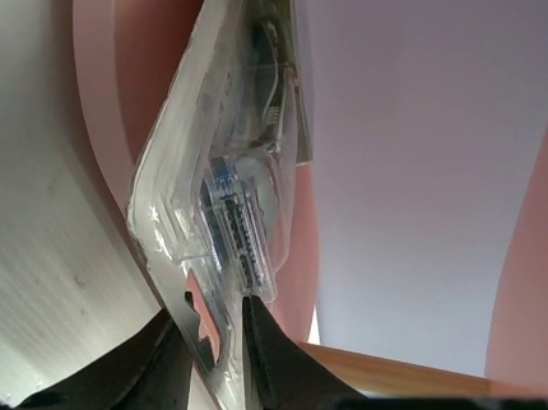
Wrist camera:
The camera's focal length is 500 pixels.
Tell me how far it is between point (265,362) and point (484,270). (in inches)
roughly 18.5 inches
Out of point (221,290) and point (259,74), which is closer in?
Point (221,290) is in front.
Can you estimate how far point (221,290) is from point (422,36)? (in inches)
It's about 11.6 inches.
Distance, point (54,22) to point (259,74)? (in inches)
Around 2.7 inches, point to point.
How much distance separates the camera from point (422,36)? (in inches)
Maybe 14.4 inches.
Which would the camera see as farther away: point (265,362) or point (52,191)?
Point (52,191) is the farther one.
